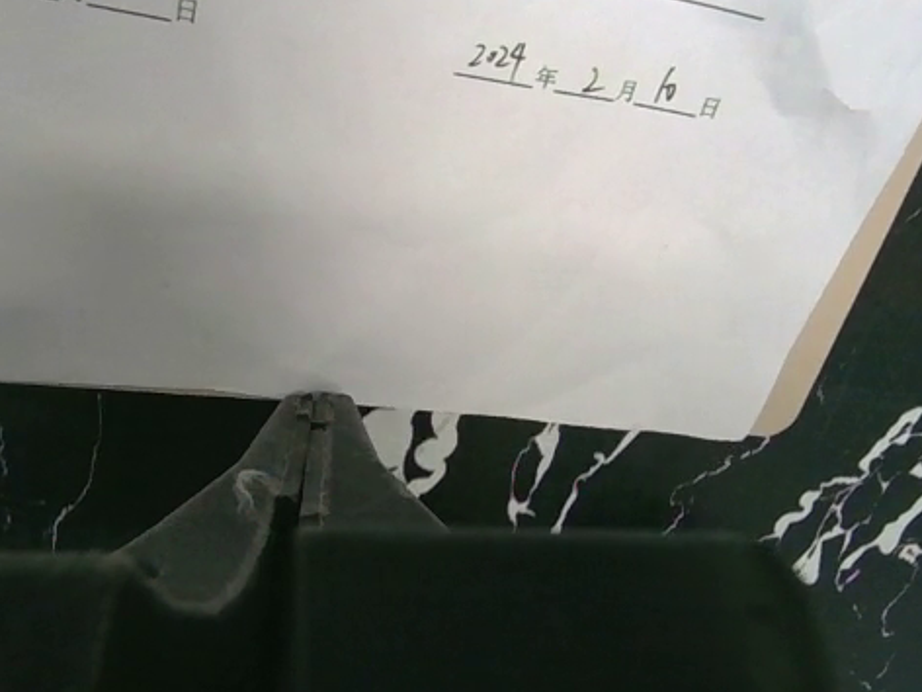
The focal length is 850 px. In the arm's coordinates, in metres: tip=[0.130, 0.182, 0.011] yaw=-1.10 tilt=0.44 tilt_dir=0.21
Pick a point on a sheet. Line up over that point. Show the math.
Sheet: pixel (415, 122)
Where the gripper would land: (311, 407)
Gap right in the picture ≈ 0.017 m
Gap up in the picture ≈ 0.051 m
Picture right, in the arm's axes = (cos(yaw), sin(yaw)) = (cos(-1.10), sin(-1.10)) = (0.454, -0.891)
Picture up, in the arm's axes = (-sin(yaw), cos(yaw)) = (0.891, 0.454)
Move = gap right × picture right + gap up × picture up = 0.017 × (0.454, -0.891) + 0.051 × (0.891, 0.454) = (0.053, 0.008) m
New position = tip + move = (0.130, 0.182) + (0.053, 0.008) = (0.183, 0.190) m
Distance to move = √(0.053² + 0.008²) = 0.054 m
Lined up before the move (within 0.02 m)? 0.054 ≥ 0.02, so no
